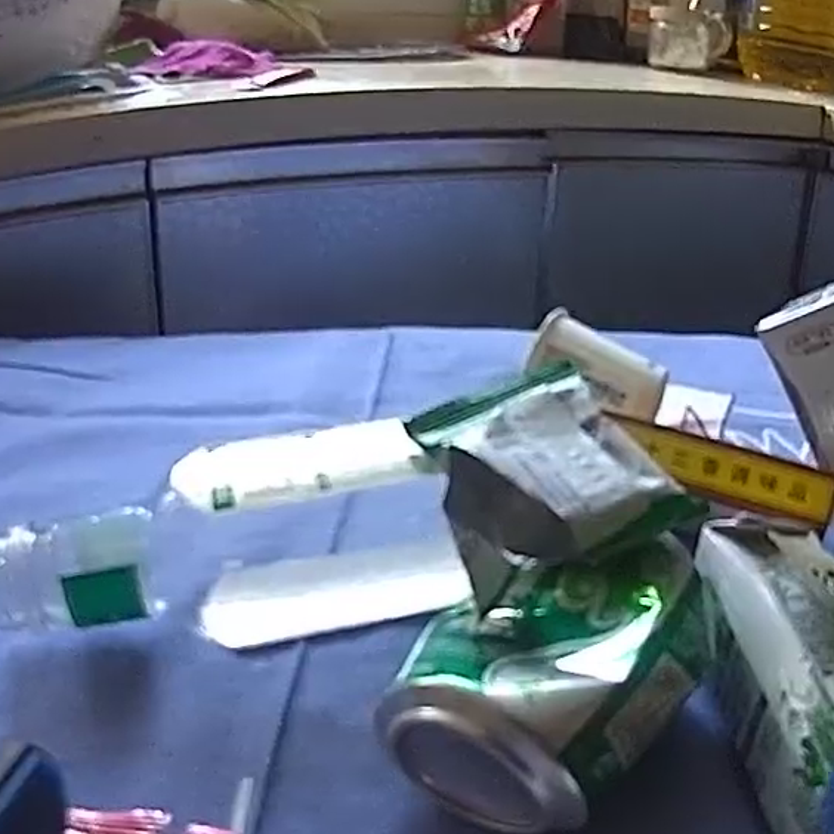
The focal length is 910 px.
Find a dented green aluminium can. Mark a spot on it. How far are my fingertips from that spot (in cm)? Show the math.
Where the fingertips would meet: pixel (437, 751), depth ≈ 13.1 cm
Dented green aluminium can: pixel (512, 714), depth ≈ 22.1 cm
Forward = object depth − fingertip depth = 22.1 − 13.1 = 9.0 cm
Right of the fingertips ≈ 1.8 cm
Down from the fingertips ≈ 1.5 cm
Straight-line distance = √(forward² + right² + down²) = √(9.0² + 1.8² + 1.5²) = 9.3 cm
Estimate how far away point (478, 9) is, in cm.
117.2
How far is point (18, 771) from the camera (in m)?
0.099
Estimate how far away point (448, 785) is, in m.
0.252
